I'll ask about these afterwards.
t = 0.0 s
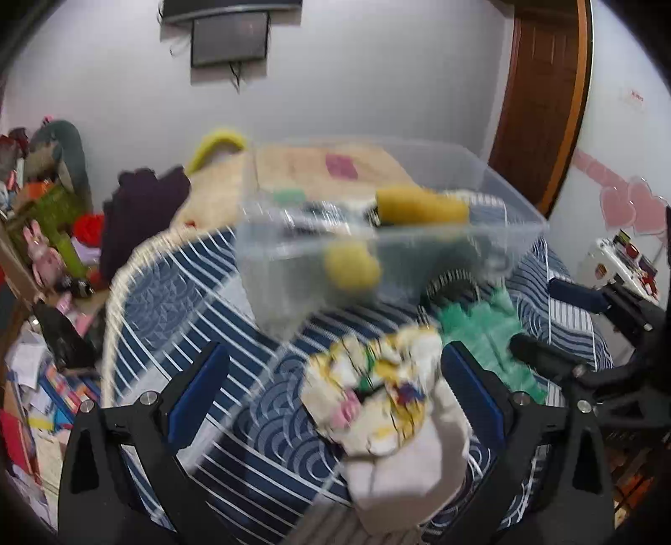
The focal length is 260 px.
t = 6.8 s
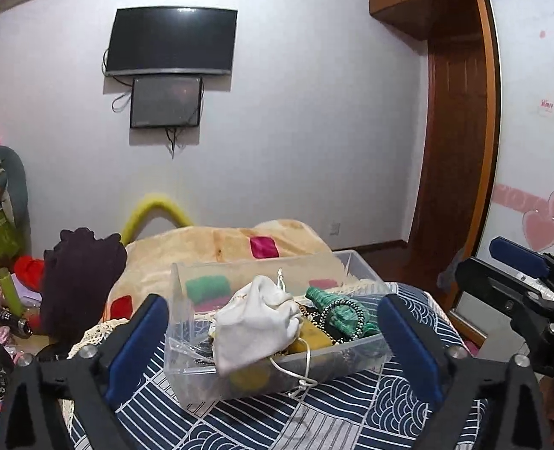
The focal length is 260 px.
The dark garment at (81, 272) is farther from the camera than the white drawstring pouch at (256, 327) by 15.5 inches.
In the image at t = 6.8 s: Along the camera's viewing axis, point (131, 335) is 3.2 inches out.
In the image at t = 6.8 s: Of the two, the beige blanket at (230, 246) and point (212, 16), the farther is point (212, 16).
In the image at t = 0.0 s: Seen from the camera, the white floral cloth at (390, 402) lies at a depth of 4.3 inches.
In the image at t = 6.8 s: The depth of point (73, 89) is 40.0 inches.
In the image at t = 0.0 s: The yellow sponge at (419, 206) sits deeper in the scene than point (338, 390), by 2.0 inches.
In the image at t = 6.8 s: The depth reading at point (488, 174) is 38.8 inches.
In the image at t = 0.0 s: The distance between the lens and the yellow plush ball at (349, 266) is 6.0 inches.
